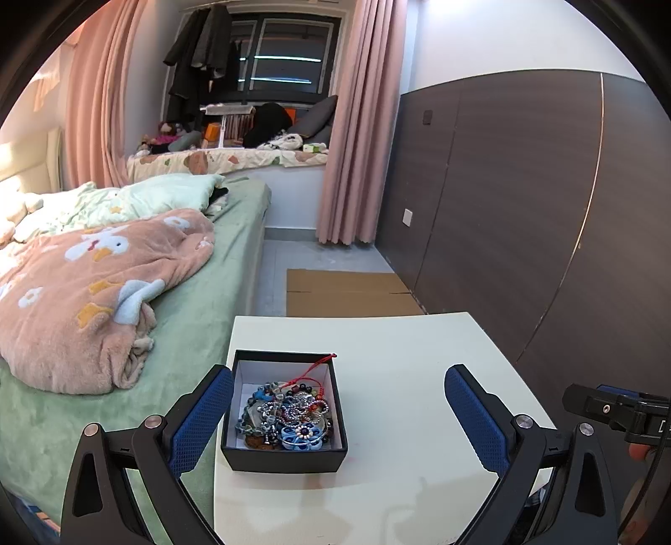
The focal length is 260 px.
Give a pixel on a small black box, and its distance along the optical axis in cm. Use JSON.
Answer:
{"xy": [285, 459], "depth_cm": 17.7}

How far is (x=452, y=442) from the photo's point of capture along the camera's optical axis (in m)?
0.244

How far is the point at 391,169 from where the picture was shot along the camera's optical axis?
1.599m

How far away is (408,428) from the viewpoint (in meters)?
0.261

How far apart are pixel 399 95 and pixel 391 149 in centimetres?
41.9

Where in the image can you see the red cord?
(312, 367)

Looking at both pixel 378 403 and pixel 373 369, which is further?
pixel 373 369

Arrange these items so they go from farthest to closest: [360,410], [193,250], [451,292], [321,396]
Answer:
1. [451,292]
2. [193,250]
3. [360,410]
4. [321,396]

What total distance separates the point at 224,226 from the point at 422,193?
1002 mm

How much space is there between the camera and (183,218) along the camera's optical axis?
572mm

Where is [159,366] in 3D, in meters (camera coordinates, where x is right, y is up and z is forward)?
(-0.238, -0.099, 0.274)

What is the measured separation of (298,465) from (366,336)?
236 mm

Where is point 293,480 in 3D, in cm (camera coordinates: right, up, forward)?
(-4.1, -17.8, 19.4)

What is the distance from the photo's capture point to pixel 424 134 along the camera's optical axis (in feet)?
3.858

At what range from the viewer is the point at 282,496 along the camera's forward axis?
0.583 ft

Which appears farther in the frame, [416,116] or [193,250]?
[416,116]

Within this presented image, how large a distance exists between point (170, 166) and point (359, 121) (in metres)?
1.288

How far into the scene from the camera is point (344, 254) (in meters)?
1.758

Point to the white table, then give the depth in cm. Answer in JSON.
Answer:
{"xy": [399, 377], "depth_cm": 33.0}

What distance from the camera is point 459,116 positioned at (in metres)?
0.879
